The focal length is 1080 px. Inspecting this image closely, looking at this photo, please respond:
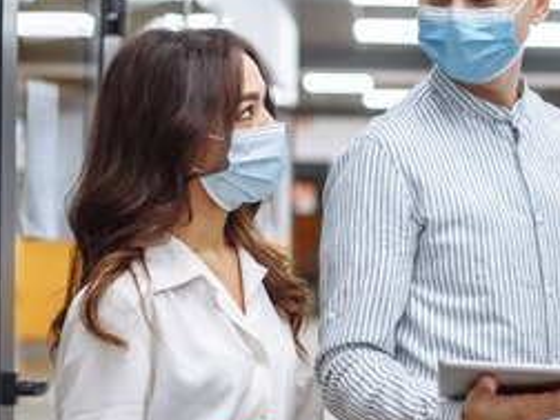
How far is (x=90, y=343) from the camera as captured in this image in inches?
52.6

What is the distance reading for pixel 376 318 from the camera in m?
1.44

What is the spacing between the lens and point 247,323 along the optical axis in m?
1.45

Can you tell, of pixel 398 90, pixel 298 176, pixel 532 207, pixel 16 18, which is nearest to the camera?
pixel 532 207

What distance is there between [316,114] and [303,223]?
169cm

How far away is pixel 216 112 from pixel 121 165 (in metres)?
0.15

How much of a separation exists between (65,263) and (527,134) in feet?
11.4

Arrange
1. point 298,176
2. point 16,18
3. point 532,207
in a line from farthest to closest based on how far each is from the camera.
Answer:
point 298,176
point 16,18
point 532,207

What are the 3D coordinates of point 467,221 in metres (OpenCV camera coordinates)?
(0.27, 0.02, 1.52)

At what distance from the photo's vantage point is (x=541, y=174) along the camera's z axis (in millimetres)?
1590

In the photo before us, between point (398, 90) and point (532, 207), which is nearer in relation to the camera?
point (532, 207)

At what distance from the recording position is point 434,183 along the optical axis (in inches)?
60.0

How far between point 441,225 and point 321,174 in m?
15.5

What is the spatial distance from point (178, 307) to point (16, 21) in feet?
3.99

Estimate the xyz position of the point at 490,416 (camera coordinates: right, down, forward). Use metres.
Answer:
(0.25, 0.25, 1.26)

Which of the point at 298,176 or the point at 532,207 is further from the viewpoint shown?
the point at 298,176

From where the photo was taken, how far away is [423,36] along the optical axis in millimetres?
1607

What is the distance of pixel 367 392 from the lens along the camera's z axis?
138cm

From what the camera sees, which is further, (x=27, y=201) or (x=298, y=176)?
(x=298, y=176)

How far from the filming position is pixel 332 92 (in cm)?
1406

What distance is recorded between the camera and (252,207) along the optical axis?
1.67m

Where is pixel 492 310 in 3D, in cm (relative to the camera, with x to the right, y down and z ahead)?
(30, 14, 150)

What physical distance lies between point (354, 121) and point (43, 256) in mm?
12108
